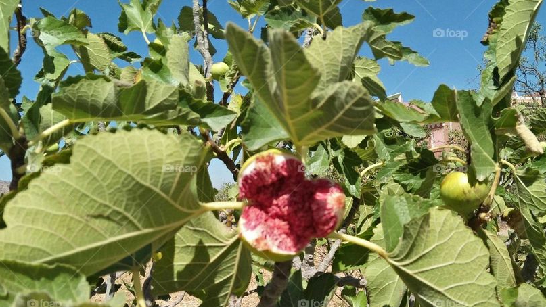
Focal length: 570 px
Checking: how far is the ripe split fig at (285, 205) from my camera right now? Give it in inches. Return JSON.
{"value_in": 12.3}

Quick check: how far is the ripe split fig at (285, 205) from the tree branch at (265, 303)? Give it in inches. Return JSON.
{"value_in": 3.0}

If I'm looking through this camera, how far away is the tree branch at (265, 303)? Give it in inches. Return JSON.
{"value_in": 14.0}

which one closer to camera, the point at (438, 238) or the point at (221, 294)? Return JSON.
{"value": "point at (438, 238)"}

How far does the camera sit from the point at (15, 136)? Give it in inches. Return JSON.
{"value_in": 14.1}

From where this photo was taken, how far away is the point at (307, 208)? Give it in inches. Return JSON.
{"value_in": 12.4}

